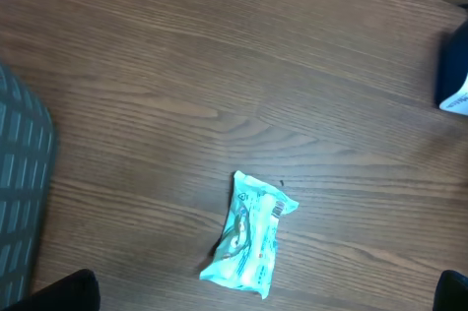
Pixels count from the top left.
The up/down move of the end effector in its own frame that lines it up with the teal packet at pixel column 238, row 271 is 174 mm down.
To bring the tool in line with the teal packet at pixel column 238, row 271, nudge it left.
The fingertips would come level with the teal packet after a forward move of 195 mm.
